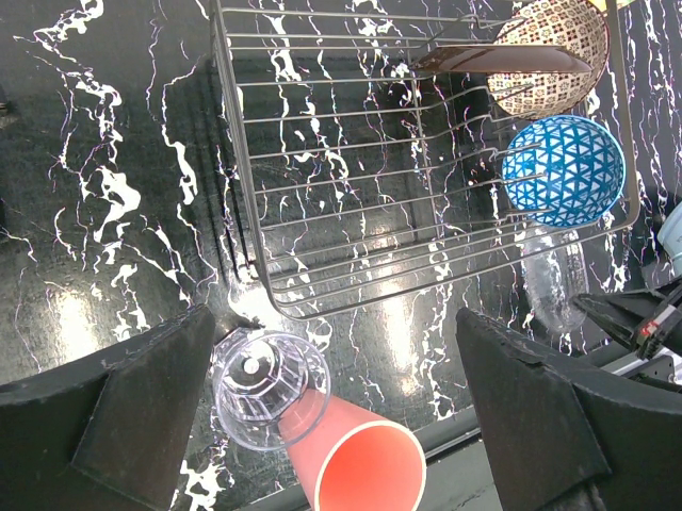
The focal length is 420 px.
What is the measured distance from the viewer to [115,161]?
0.327 m

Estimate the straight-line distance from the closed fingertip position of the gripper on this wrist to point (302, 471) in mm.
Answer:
193

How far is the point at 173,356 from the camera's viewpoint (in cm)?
11.0

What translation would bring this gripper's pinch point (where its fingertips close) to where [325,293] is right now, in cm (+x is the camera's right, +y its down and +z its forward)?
(-1.4, 1.3, 25.1)

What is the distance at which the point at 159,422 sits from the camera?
0.336 ft

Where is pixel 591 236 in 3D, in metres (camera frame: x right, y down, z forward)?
(0.347, -0.031, 0.572)

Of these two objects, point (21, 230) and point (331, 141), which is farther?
point (331, 141)

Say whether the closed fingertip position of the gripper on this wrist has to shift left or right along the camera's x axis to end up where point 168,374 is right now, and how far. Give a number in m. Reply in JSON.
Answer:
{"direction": "left", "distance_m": 0.043}

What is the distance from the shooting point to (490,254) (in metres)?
0.496

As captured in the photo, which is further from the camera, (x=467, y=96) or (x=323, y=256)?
(x=467, y=96)

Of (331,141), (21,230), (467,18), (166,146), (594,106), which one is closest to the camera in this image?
(21,230)

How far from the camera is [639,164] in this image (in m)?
0.623

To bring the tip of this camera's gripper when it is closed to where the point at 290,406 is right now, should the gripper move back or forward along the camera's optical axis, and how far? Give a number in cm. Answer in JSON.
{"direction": "forward", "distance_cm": 19.6}

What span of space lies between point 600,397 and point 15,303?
0.365 meters

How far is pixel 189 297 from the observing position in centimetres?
35.1

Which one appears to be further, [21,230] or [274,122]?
[274,122]

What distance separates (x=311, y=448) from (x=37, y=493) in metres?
0.247

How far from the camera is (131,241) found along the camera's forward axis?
332 millimetres

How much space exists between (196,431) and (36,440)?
328mm

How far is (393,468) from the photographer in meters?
0.318

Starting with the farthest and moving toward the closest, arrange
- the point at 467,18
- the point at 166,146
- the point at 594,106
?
the point at 594,106 > the point at 467,18 > the point at 166,146

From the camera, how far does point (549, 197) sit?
1.407 ft

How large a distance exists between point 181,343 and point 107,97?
0.293 metres

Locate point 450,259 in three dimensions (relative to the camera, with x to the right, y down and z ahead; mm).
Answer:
(121, 0, 469)

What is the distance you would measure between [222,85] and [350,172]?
0.141 m

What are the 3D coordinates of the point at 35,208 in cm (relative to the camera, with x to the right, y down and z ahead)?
(-22.7, -3.8, 30.4)

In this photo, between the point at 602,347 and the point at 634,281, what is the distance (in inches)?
4.67
